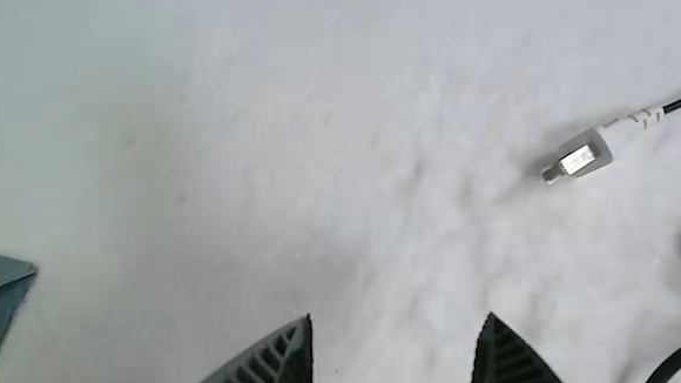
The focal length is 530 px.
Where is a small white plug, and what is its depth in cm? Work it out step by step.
Location: (590, 152)
Edge pixels: (541, 175), (663, 114)
Span in the image = sqrt((663 - 541)^2 + (175 - 114)^2) = 136 px
Real span ≈ 4.6 cm
Depth = focal length * real span / span in the image = 530 * 4.6 / 136 = 17.9 cm
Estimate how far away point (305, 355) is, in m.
0.118
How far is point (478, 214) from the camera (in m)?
0.175
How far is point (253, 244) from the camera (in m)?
0.176
